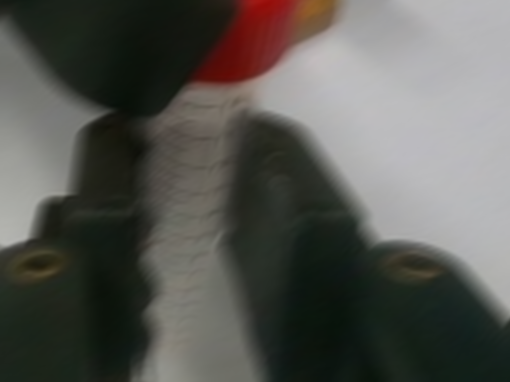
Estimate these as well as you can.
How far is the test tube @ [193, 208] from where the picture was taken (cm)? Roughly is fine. 9 cm
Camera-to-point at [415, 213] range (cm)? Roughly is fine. 25 cm
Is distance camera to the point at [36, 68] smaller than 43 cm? Yep
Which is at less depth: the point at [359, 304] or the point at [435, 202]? The point at [359, 304]
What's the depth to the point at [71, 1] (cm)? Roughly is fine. 6 cm
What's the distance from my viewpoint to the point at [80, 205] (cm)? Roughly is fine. 7 cm
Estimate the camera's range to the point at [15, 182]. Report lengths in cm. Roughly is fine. 23 cm
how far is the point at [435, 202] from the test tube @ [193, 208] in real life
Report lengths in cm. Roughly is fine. 18 cm
